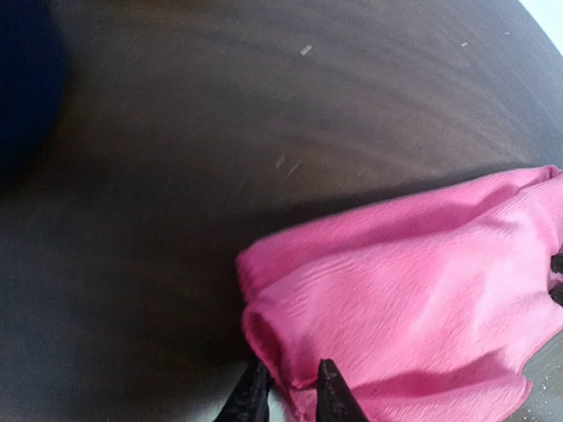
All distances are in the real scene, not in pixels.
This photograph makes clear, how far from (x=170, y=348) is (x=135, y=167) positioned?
65mm

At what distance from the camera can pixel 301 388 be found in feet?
0.30

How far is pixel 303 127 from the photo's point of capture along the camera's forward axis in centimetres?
11.6

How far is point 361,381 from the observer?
0.11m

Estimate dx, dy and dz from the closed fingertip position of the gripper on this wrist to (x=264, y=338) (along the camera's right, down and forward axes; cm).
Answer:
(-0.9, -1.3, 0.1)

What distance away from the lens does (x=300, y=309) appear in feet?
0.32

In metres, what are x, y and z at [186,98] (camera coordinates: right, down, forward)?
(-0.038, -0.045, 0.099)

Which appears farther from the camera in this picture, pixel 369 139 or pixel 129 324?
pixel 369 139

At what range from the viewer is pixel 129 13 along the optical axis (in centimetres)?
9.0

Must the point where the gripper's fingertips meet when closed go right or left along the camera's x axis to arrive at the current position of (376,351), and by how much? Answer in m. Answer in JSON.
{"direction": "right", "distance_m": 0.035}

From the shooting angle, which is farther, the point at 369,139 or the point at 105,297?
the point at 369,139

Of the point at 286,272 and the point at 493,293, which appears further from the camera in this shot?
the point at 493,293

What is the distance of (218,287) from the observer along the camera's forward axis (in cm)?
10.2

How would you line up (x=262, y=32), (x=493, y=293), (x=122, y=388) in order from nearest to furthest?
(x=122, y=388) → (x=262, y=32) → (x=493, y=293)

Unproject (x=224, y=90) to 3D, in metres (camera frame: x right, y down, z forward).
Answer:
(-0.025, -0.050, 0.105)

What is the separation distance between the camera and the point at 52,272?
0.08 meters

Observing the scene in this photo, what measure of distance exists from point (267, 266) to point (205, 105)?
0.210 ft

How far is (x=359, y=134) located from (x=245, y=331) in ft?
0.31

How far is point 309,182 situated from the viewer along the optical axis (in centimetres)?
11.6

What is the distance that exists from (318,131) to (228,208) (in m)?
0.05

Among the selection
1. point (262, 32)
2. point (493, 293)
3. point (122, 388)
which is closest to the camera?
point (122, 388)

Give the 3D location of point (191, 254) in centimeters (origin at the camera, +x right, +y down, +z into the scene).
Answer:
(-3.4, 1.2, 9.9)

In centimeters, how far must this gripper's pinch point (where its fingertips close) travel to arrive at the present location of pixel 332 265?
4.1

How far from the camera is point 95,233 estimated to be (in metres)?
0.09

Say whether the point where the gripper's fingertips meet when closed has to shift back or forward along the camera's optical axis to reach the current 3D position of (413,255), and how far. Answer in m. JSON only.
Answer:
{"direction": "forward", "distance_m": 0.025}

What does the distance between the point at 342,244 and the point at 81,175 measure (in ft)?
0.33

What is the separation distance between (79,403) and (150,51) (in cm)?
13.9
